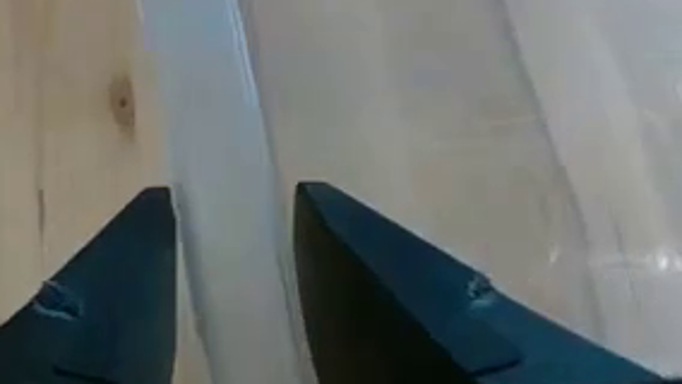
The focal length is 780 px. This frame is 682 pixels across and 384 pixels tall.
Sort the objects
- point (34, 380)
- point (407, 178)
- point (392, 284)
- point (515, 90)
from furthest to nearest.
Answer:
point (515, 90) → point (407, 178) → point (392, 284) → point (34, 380)

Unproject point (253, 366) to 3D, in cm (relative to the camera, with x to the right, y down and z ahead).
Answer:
(-1.2, 2.3, 10.8)

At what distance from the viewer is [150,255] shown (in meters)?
0.084

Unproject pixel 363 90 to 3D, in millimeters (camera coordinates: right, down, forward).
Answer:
(7, -35, 271)

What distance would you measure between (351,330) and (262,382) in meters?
0.019

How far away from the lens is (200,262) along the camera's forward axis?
0.107m

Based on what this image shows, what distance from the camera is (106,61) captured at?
242 mm

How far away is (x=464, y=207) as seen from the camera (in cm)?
27.4

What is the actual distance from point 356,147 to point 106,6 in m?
0.095

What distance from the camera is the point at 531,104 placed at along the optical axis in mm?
292

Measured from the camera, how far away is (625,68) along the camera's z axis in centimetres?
31.0

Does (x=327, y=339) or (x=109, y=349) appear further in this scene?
(x=327, y=339)

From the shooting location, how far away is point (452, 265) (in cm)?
8.7

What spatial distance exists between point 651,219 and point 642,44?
0.067 meters

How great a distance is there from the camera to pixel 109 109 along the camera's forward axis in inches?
9.40

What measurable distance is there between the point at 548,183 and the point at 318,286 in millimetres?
194

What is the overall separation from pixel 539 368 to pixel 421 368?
0.042 feet

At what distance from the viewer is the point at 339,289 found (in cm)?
9.7

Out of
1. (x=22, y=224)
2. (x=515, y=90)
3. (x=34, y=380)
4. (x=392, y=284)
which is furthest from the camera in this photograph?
(x=515, y=90)

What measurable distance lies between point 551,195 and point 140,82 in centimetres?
14.4

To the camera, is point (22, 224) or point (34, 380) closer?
point (34, 380)

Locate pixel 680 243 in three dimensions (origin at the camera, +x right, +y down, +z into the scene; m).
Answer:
(0.113, 0.016, 0.299)
